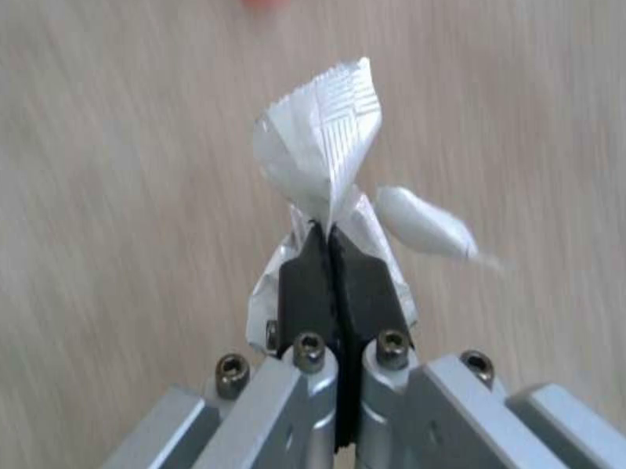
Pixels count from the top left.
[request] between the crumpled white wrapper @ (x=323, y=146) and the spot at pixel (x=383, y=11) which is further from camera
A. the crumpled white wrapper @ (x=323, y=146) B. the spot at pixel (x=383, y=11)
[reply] B
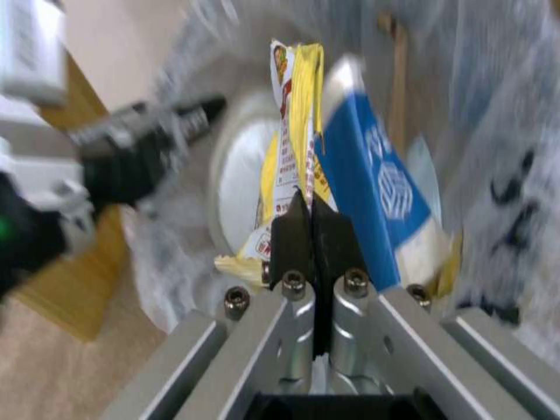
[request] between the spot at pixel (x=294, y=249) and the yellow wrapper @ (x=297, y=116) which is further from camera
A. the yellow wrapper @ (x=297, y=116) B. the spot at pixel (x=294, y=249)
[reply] A
